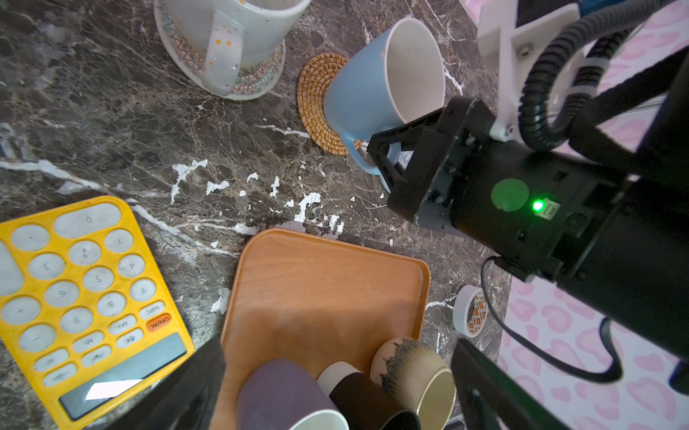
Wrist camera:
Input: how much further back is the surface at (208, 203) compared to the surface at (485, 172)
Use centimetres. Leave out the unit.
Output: 9.5
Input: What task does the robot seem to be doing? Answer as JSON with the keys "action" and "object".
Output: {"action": "grasping", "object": "light blue mug"}
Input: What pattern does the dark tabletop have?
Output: marble-like with white veins
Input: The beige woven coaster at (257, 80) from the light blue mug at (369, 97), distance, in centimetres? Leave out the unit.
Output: 11.1
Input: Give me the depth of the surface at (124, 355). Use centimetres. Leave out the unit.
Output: 18.2
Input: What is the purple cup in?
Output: the brown tray
